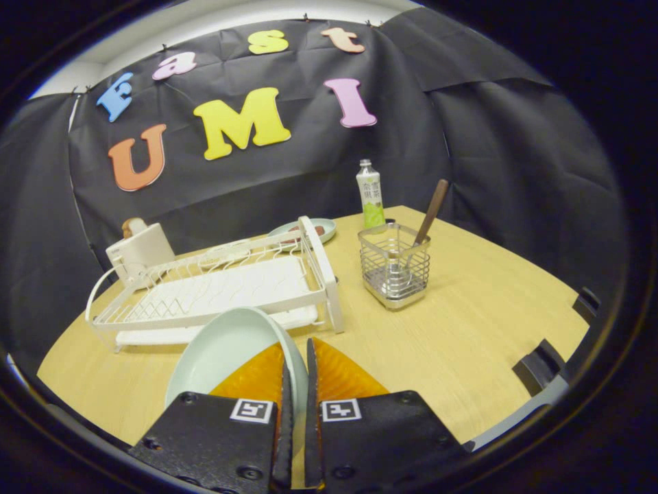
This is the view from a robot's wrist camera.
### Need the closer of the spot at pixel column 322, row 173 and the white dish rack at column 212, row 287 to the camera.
the white dish rack at column 212, row 287

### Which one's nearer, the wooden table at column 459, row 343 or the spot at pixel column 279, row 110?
the wooden table at column 459, row 343

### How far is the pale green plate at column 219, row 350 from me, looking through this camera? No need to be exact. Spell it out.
one hundred eighty-four millimetres

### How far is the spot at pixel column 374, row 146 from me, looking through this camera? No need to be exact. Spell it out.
seven hundred eighty-six millimetres

